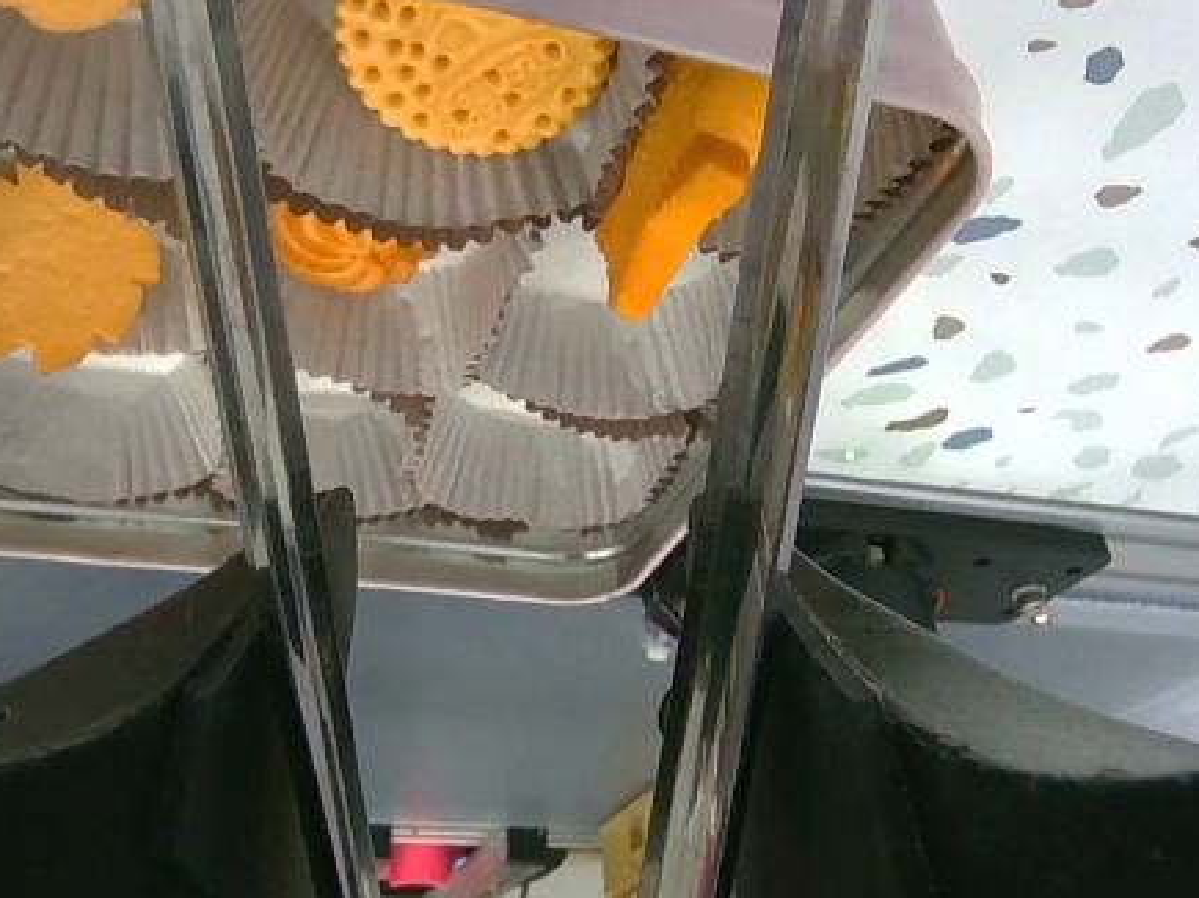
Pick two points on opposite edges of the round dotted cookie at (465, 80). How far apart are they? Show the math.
Real size ≈ 4.3 cm
Edges: (336, 50), (585, 109)
Apparent size = √((585 - 336)² + (109 - 50)²) = 256 px
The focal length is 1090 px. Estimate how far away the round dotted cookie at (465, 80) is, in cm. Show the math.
Distance from the camera = focal length × real size / apparent size = 1090 × 4.3 / 256 = 18.3 cm
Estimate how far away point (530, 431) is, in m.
0.296
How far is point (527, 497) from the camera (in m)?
0.300
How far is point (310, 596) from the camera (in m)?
0.113
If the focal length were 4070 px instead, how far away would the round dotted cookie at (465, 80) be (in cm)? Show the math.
Distance from the camera = focal length × real size / apparent size = 4070 × 4.3 / 256 = 68.4 cm
